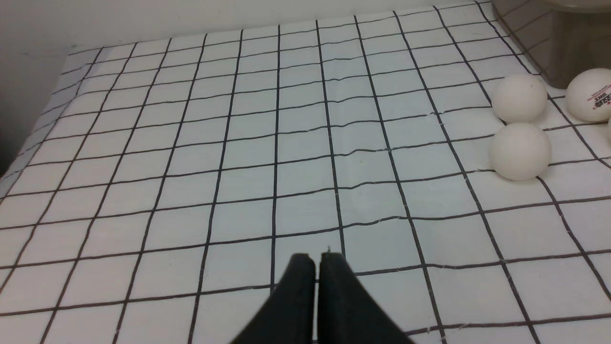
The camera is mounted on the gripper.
In camera coordinates, the logo ball near (592, 95) has a depth of 301 mm.
The distance from the logo ball near (592, 95) to the point at (235, 17) is 377 mm.
The point at (235, 17) lies at roughly 511 mm from the camera.
